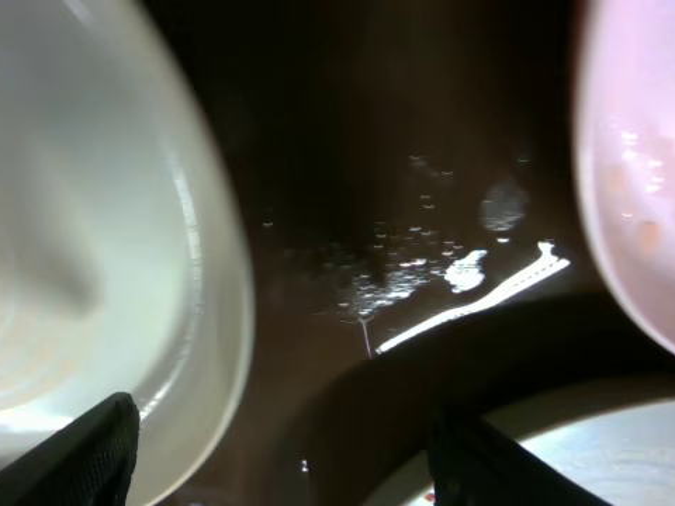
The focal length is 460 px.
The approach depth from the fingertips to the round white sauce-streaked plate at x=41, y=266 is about 0.028m.
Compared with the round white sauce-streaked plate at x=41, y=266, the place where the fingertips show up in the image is lower.
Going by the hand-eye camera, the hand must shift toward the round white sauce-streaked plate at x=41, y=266 up.
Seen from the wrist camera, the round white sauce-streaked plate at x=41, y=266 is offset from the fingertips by 0.059m left.
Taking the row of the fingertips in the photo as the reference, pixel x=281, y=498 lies below it.
